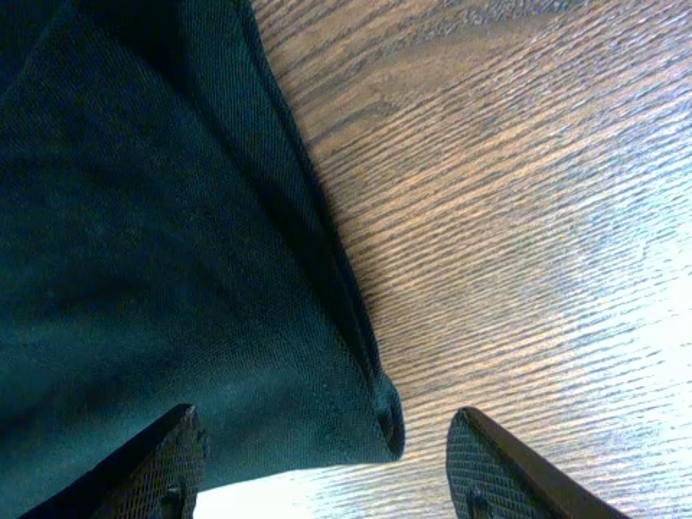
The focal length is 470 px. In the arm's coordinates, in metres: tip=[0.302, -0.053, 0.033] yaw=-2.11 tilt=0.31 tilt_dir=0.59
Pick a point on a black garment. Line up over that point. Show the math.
Black garment: at (113, 280)
Going straight down, the gripper lands at: (366, 337)
Gap right in the image ~ -0.084 m
Gap up in the image ~ 0.009 m
Image right, in the arm's axes = (cos(yaw), sin(yaw)) = (cos(-2.11), sin(-2.11)) = (-0.513, -0.858)
Image up, in the arm's axes = (-sin(yaw), cos(yaw)) = (0.858, -0.513)
Move = gap right * image right + gap up * image up = -0.084 * (-0.513, -0.858) + 0.009 * (0.858, -0.513) = (0.051, 0.067) m
Goal = tip + move = (0.302, -0.053) + (0.051, 0.067) = (0.353, 0.014) m
Distance to move = sqrt(0.051**2 + 0.067**2) = 0.084 m
Lined up to begin with (within 0.02 m)? 0.084 >= 0.02, so no
